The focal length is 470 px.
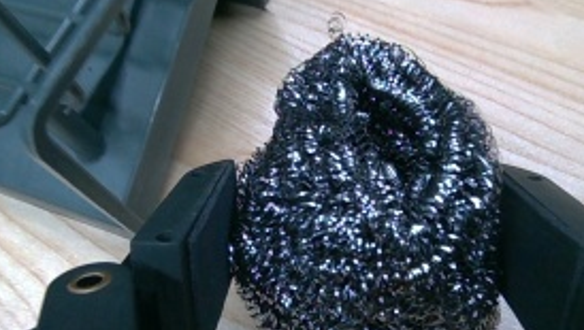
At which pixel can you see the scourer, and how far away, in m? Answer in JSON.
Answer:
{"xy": [367, 209], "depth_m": 0.080}

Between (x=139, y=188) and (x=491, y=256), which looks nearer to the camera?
(x=491, y=256)

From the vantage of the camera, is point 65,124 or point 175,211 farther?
point 65,124

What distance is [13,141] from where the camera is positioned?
0.448 feet

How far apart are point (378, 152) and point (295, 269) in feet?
0.088

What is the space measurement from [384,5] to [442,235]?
11.1 centimetres

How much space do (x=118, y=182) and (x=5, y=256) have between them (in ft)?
0.160

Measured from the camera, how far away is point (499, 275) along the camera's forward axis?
3.42 inches

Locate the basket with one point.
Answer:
(33, 86)

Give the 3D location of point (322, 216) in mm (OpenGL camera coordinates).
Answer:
(6, -9, -82)

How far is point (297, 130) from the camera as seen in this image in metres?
0.091

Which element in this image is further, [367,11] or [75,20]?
[367,11]

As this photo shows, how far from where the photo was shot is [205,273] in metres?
0.078

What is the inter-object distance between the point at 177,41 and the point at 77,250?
0.067 m

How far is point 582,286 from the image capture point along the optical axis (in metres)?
0.067

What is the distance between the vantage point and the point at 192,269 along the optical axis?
7.2cm

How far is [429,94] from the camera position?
3.52 inches

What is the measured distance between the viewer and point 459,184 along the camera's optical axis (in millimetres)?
82

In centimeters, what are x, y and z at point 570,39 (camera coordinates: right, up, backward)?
(9.2, 4.2, -14.9)
